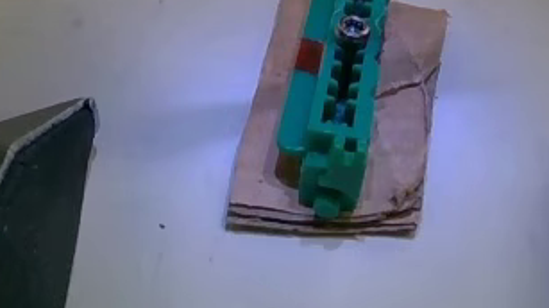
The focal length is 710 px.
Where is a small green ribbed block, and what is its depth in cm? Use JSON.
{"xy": [329, 102], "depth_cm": 8.9}
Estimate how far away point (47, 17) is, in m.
0.129
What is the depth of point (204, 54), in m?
0.122
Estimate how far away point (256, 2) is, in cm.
13.1
